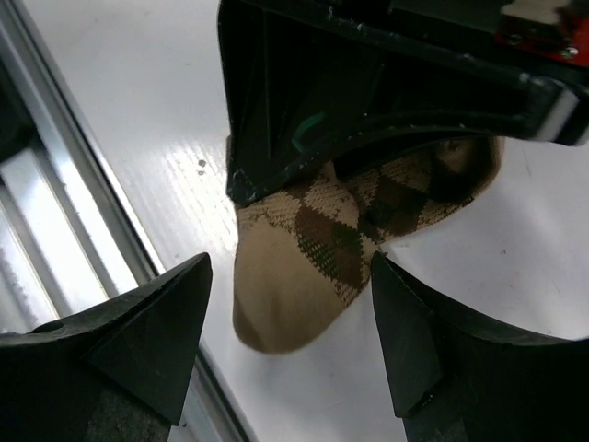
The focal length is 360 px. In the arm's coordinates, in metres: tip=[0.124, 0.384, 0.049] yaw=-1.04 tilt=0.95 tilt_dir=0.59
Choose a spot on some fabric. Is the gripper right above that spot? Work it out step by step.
Fabric: at (311, 237)
Where the gripper would land: (289, 264)
Gap right in the image ≈ 0.011 m
Gap up in the image ≈ 0.010 m
Image right, in the arm's axes = (cos(yaw), sin(yaw)) = (cos(-1.04), sin(-1.04)) = (0.506, -0.862)
Image up, in the arm's axes = (-sin(yaw), cos(yaw)) = (0.862, 0.506)
Move = gap right · image right + gap up · image up = 0.011 · (0.506, -0.862) + 0.010 · (0.862, 0.506) = (0.014, -0.004) m
Goal = tip + move = (0.124, 0.384) + (0.014, -0.004) = (0.138, 0.380) m
Length of the move = √(0.014² + (-0.004)²) = 0.015 m
Lined up (within 0.02 m)? 0.015 < 0.02, so yes
